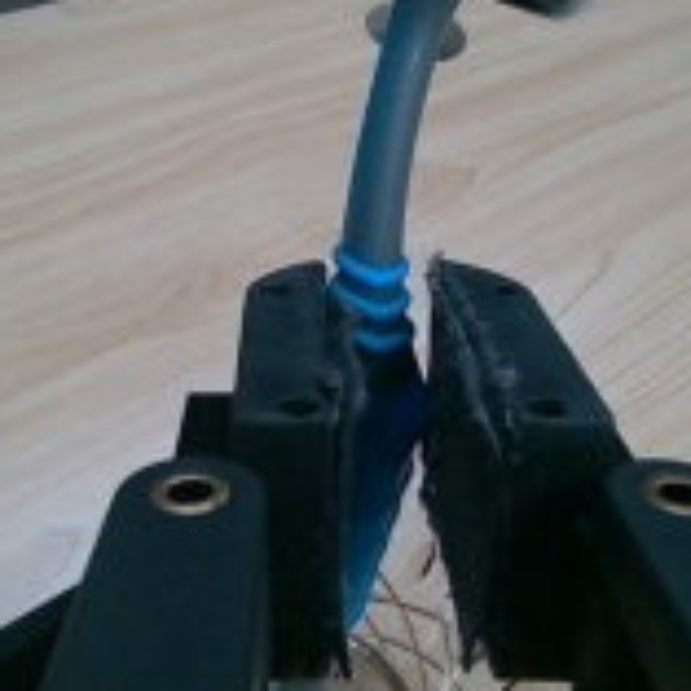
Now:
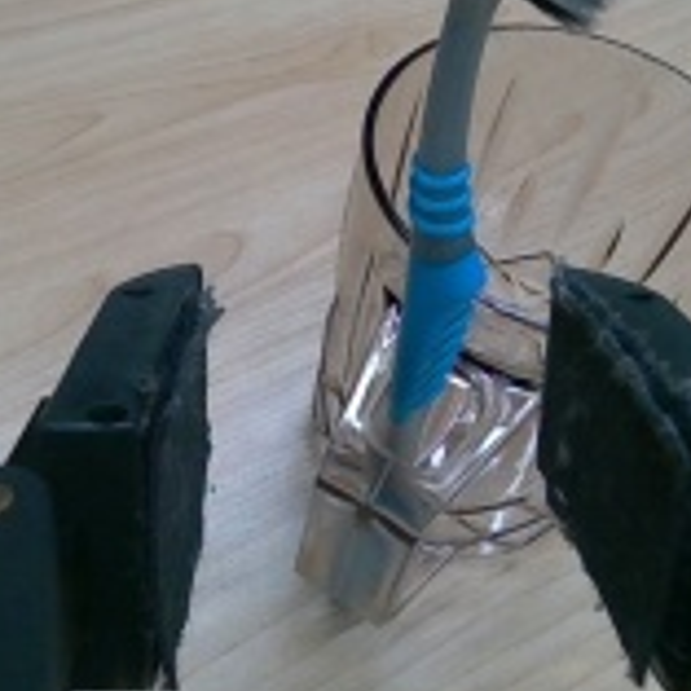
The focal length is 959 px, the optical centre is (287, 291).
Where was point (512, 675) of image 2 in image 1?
out of view
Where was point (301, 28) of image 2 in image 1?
[142, 272]
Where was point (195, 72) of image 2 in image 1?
[31, 334]
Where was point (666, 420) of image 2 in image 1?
on the gripper
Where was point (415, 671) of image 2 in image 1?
out of view
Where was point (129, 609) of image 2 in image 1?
on the gripper
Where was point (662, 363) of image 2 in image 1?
on the gripper
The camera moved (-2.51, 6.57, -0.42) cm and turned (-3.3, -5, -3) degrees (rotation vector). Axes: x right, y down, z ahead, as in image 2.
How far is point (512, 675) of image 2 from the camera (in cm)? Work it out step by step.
Match in image 1: out of view, so can't triangulate
Depth ≈ 21.4 cm
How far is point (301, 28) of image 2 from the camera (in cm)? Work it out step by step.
Match in image 1: (142, 272)
Lens distortion: small
With the camera's turn undone = (142, 272) rotated by (3.3, 5, 3) degrees = (229, 212)
Parallax in y = 212 - 28 = 184 px
Pixels from centre = 212 - 291 = -79 px
Depth = (focal length * move down - pixels from centre * move ahead) / parallax = (959 * 6.57 - (-79) * (-0.42)) / 184 = (6300.63 - 33.18) / 184 = 6267.45 / 184 = 34.1 cm
